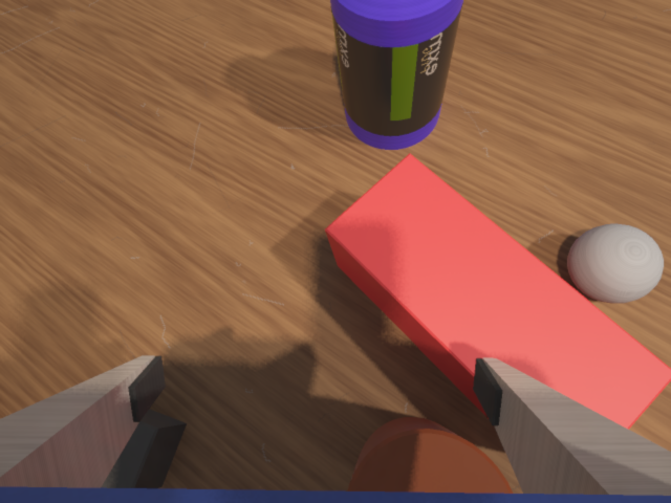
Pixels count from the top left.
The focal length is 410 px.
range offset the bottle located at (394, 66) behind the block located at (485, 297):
0.028 m
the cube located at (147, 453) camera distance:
0.190 m
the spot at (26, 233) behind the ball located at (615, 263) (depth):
0.084 m
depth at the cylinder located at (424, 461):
0.140 m
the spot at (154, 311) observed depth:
0.245 m
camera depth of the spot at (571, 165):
0.246 m
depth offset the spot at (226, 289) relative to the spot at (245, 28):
-0.065 m
